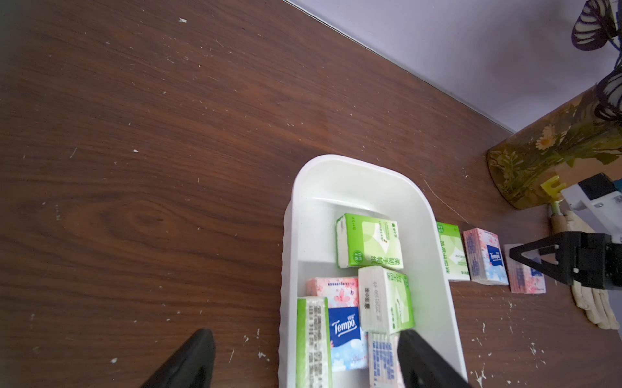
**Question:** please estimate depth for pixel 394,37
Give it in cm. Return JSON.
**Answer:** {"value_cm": 41.8}

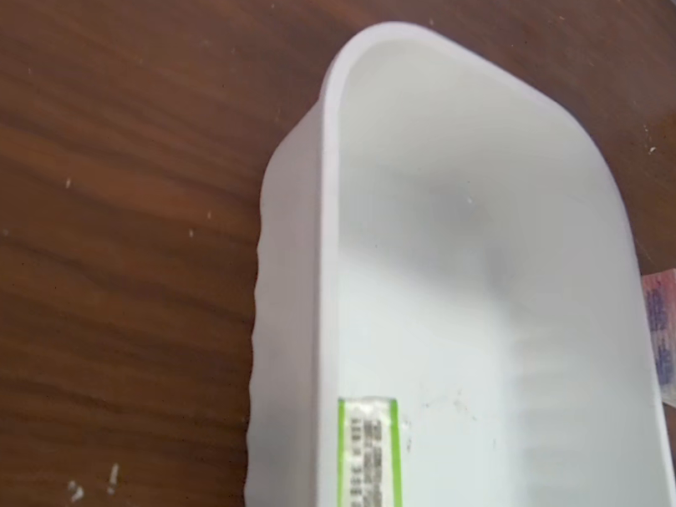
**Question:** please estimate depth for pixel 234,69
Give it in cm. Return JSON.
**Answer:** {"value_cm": 22.4}

